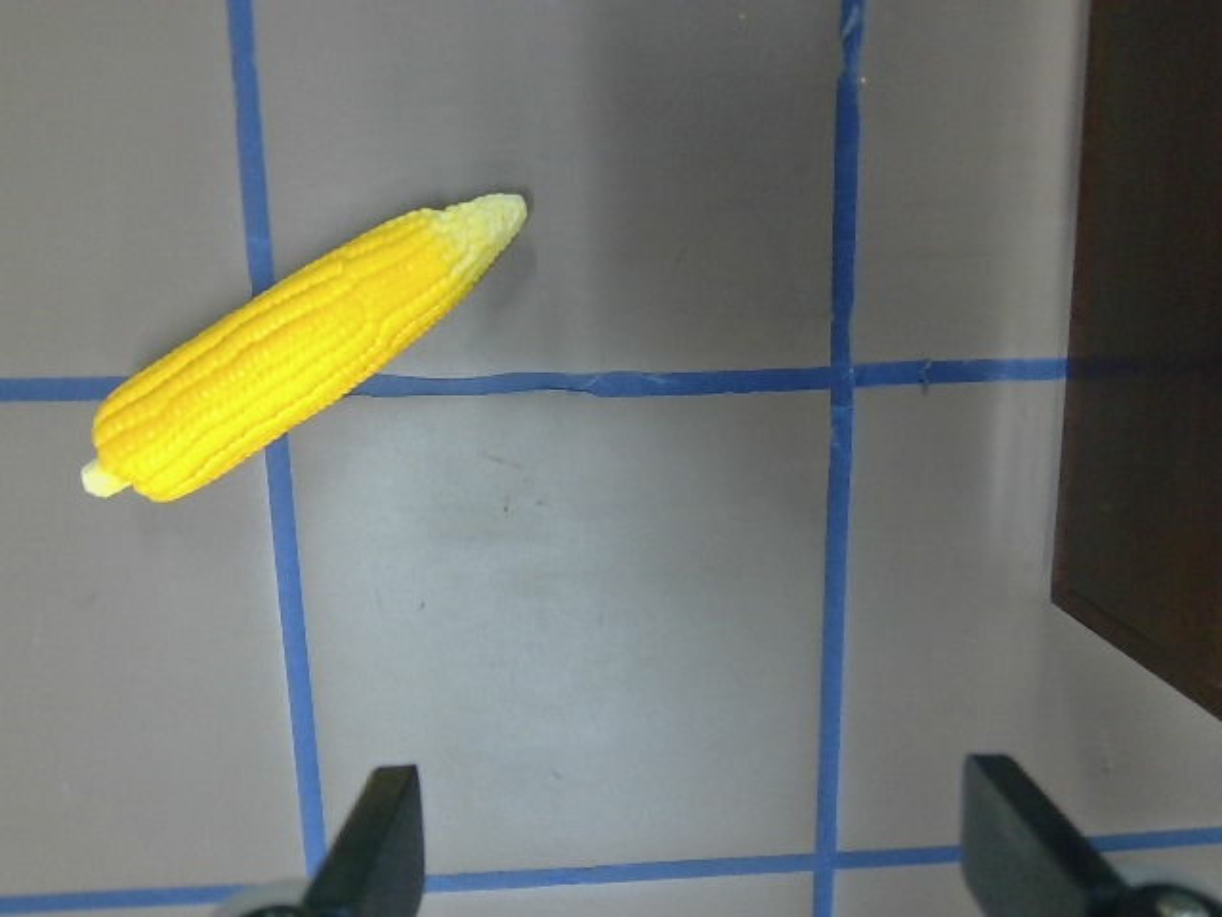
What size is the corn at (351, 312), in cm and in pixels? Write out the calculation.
Physical size ≈ 19.9 cm
Edges: (85, 484), (523, 203)
Size in the image = √((523 − 85)² + (484 − 203)²) = 520 px
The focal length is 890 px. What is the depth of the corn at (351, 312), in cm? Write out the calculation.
Distance = focal length × physical size ÷ size in the image = 890 × 19.9 ÷ 520 = 34.1 cm
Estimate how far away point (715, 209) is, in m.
0.368
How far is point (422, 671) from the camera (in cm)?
40.2
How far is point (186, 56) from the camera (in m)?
0.345
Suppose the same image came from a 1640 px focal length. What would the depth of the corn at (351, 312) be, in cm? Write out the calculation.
Distance = focal length × physical size ÷ size in the image = 1640 × 19.9 ÷ 520 = 62.8 cm
